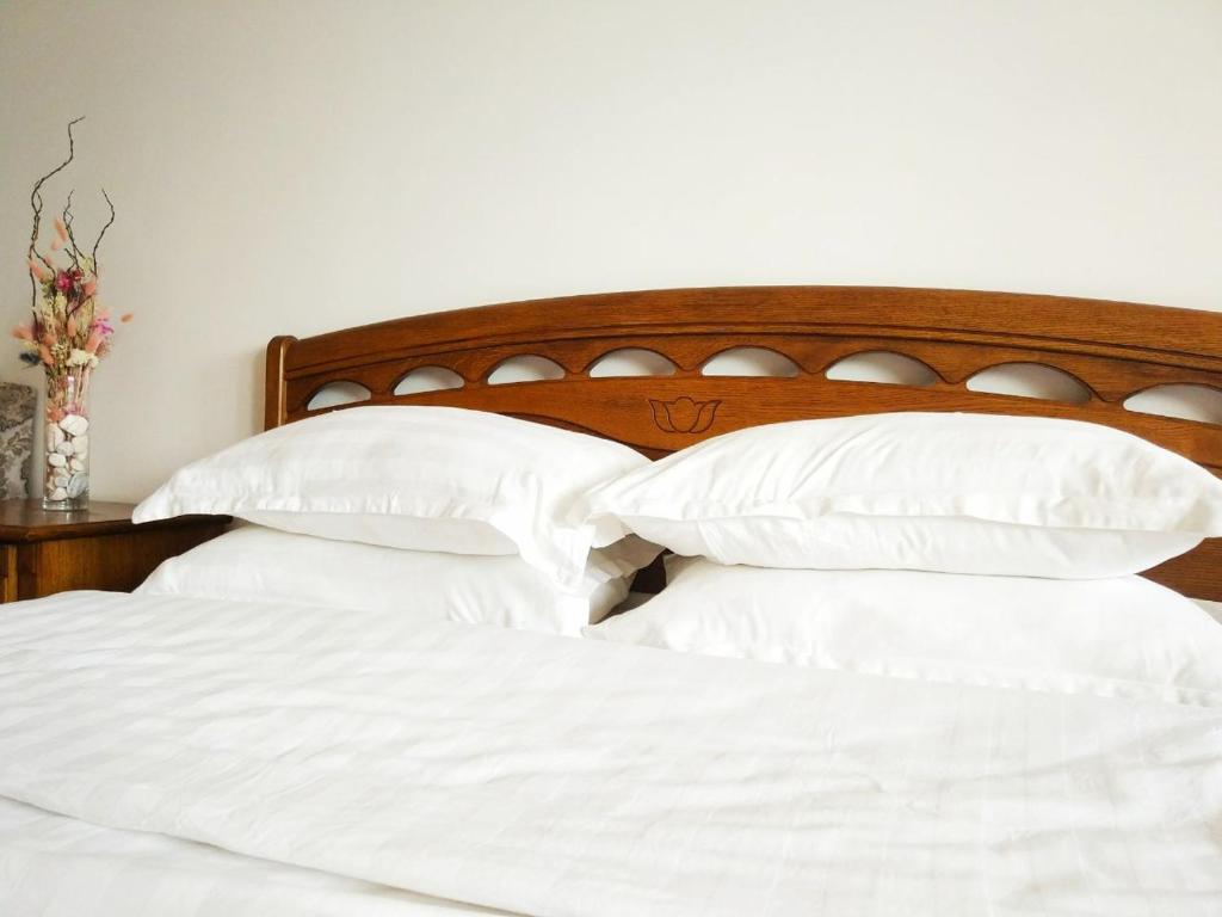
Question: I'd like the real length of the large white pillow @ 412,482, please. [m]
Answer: 0.648 m

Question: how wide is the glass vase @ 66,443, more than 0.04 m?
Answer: Yes

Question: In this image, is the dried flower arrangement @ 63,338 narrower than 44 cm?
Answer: Yes

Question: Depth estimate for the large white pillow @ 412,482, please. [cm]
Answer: 161.8 cm

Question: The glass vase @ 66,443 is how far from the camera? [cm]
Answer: 209.2 cm

